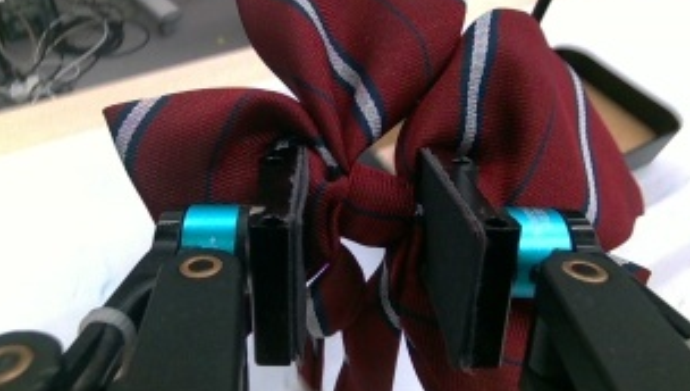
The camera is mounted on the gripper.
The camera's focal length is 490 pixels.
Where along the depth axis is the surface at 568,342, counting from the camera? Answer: 0.063 m
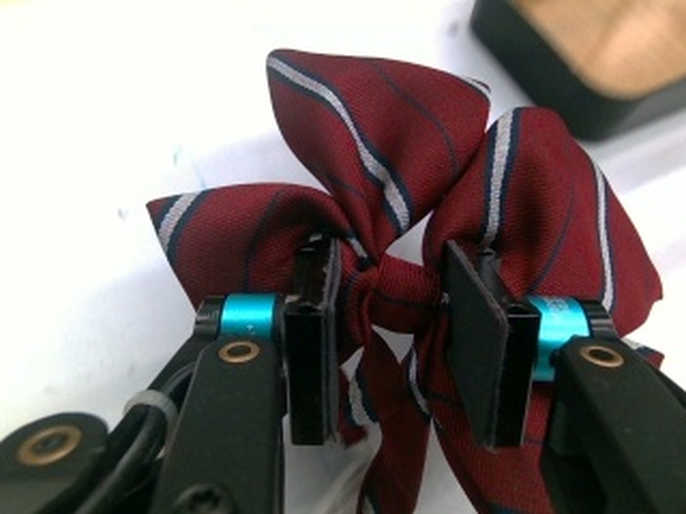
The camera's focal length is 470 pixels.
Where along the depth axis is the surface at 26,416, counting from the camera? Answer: 0.148 m
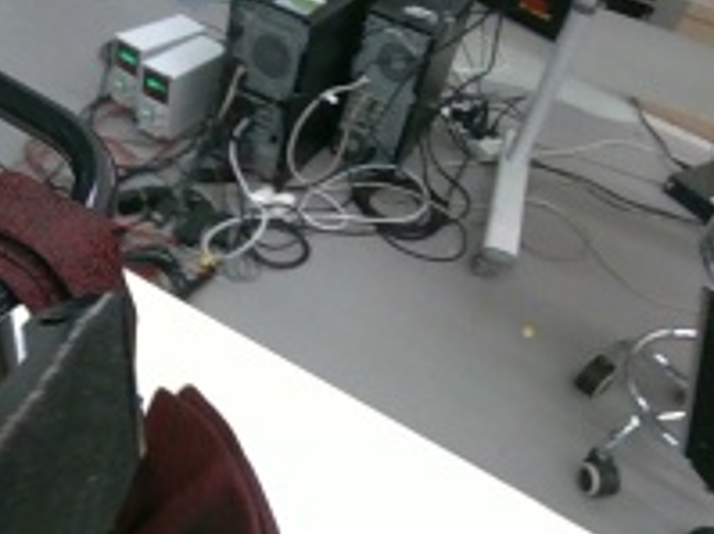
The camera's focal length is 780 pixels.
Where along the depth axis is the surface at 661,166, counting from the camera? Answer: 2.137 m
